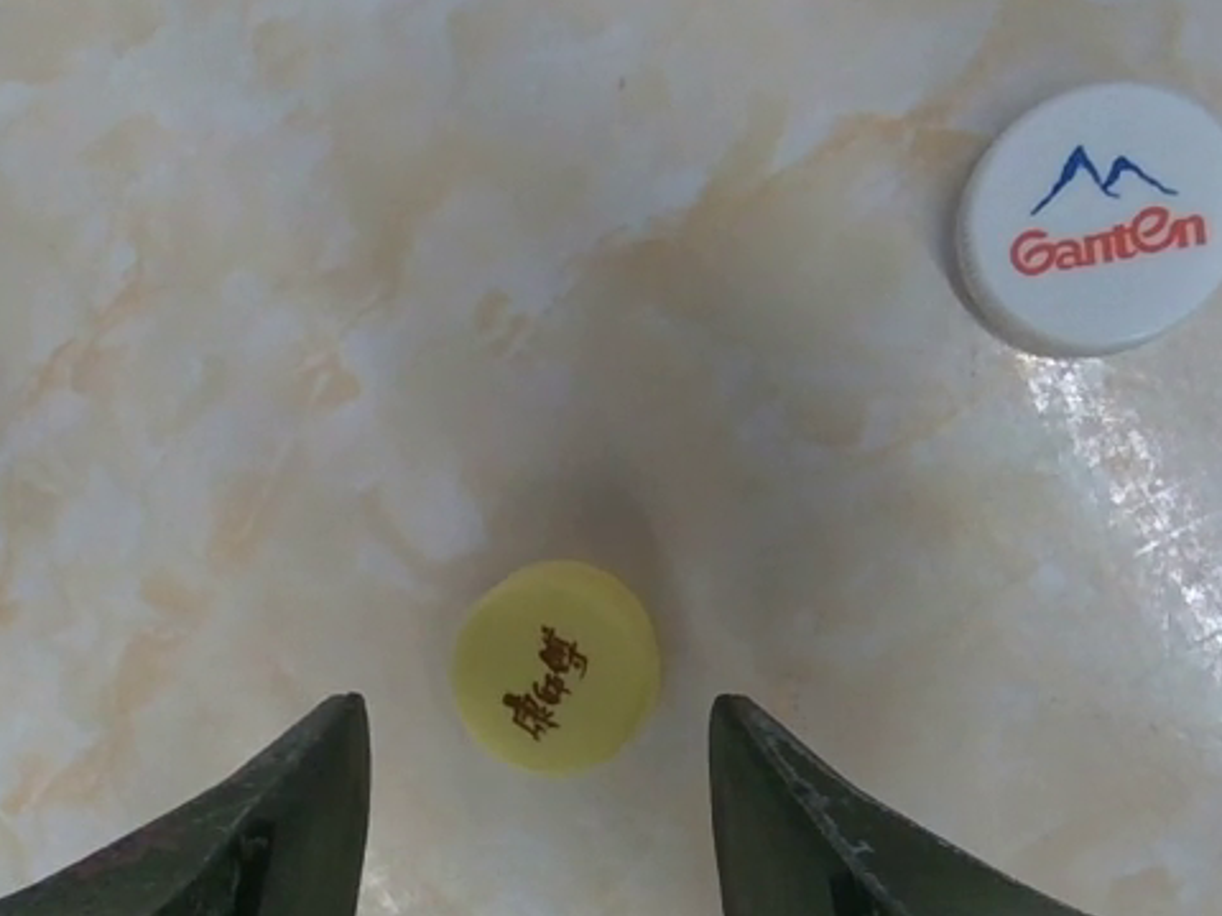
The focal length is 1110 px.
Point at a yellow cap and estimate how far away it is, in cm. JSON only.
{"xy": [557, 641], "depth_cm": 15.5}
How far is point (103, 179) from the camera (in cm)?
17.4
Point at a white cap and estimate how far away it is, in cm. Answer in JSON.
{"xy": [1105, 187], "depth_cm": 12.9}
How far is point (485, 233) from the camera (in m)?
0.161
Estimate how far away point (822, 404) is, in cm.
15.3
